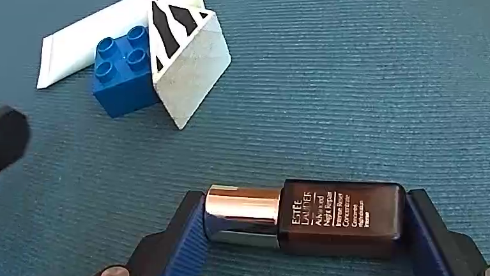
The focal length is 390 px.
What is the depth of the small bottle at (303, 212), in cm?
11.6
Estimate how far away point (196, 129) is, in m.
0.15
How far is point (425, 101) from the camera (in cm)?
15.1
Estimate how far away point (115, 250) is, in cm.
12.3
